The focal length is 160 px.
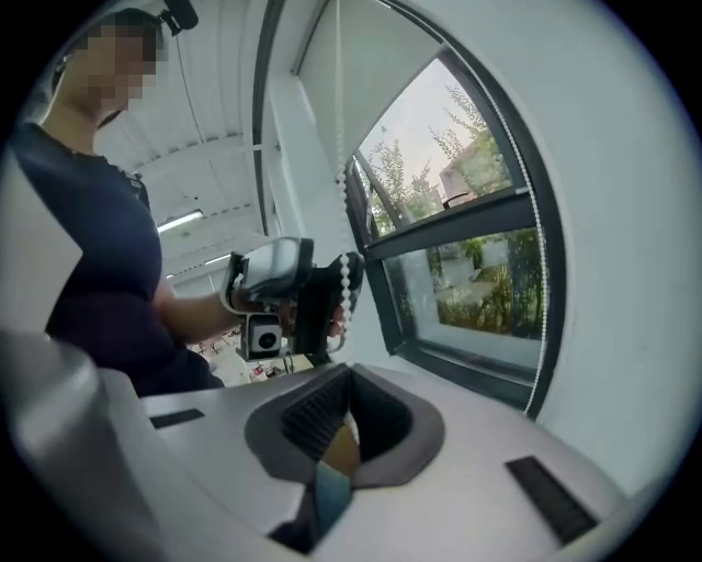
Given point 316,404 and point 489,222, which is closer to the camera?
point 316,404

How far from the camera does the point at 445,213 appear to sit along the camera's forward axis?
0.43m

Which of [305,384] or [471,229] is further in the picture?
[471,229]

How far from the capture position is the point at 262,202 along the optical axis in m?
2.77

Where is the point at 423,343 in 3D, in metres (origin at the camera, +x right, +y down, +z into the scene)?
(0.420, 0.364, 0.914)

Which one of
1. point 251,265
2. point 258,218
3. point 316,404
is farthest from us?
point 258,218

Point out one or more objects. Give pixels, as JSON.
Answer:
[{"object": "chain", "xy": [346, 284]}]

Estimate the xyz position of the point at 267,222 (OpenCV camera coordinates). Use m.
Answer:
(-1.968, -1.364, 3.361)

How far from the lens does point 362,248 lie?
85.0 cm

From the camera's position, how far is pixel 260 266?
0.10 meters

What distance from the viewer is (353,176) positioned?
820mm

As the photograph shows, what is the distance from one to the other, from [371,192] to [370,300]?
610mm

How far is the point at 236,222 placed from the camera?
3216 mm

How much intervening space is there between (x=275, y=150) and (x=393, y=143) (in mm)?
1563

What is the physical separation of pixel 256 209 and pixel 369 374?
3.81 meters

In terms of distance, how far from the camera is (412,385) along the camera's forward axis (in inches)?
2.92

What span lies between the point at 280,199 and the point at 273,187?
0.535 ft

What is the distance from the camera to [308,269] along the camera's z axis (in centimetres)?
8.6
